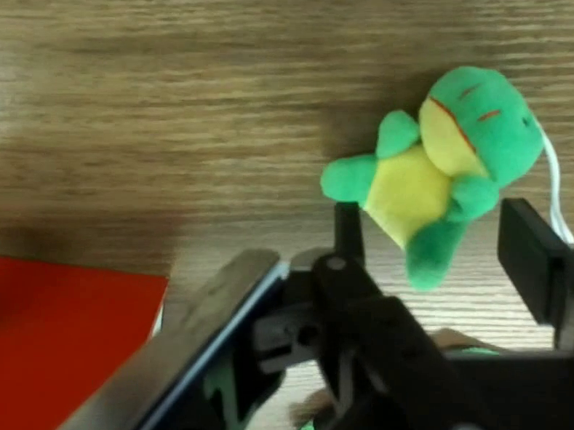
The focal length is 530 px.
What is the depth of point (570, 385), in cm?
9.2
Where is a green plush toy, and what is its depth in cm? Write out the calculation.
Pixel: (426, 184)
Opposite edges: (380, 227), (519, 93)
Size in the image = √((519 − 380)² + (227 − 93)²) = 193 px
Physical size ≈ 5.7 cm
Distance = focal length × physical size / size in the image = 530 × 5.7 / 193 = 15.7 cm
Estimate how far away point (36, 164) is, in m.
0.187
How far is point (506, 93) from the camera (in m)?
0.152
